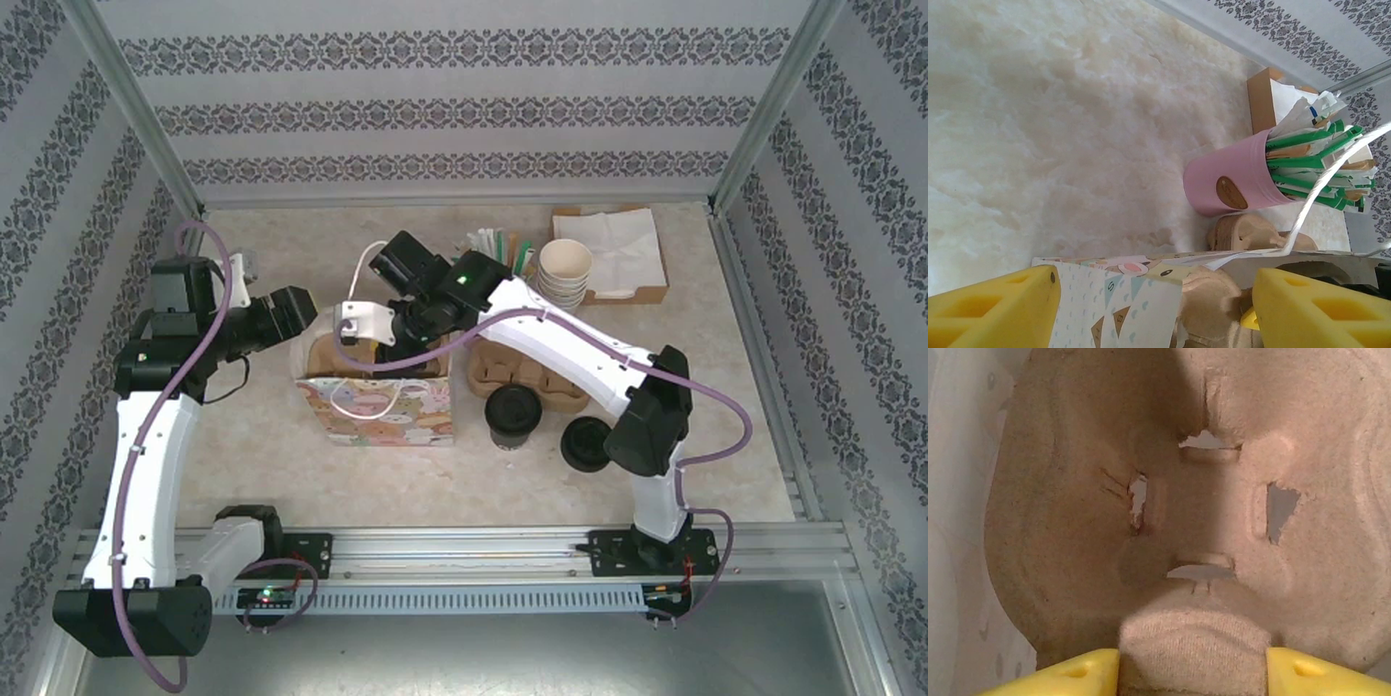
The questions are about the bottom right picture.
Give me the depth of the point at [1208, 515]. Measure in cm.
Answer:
about 13.6 centimeters
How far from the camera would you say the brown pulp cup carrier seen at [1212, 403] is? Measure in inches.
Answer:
about 5.2 inches
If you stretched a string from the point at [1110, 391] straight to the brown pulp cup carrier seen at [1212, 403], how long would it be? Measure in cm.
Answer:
about 3.2 centimeters
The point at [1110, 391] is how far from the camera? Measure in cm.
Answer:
about 12.1 centimeters
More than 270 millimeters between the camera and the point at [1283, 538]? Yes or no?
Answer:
no
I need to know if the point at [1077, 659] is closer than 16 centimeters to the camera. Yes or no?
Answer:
yes
